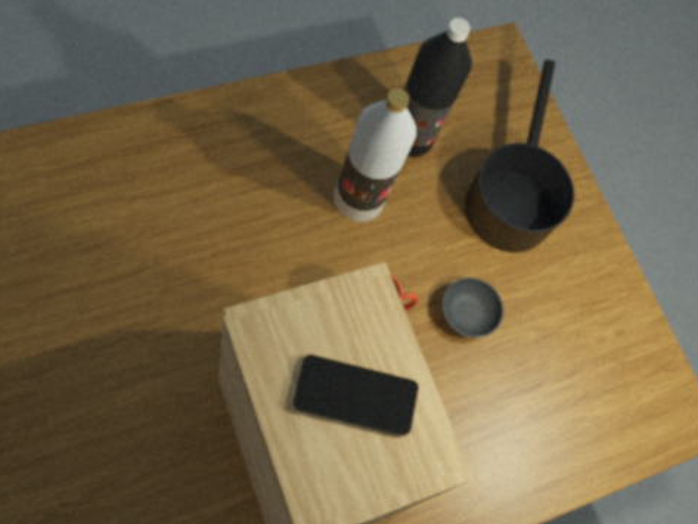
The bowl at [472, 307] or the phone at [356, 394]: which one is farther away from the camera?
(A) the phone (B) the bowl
B
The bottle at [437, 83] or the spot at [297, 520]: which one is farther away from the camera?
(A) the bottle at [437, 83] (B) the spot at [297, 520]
A
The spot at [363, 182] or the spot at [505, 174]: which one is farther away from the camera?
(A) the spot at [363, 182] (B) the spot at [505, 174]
B
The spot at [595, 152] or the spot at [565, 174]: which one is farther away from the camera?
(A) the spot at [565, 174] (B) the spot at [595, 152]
B
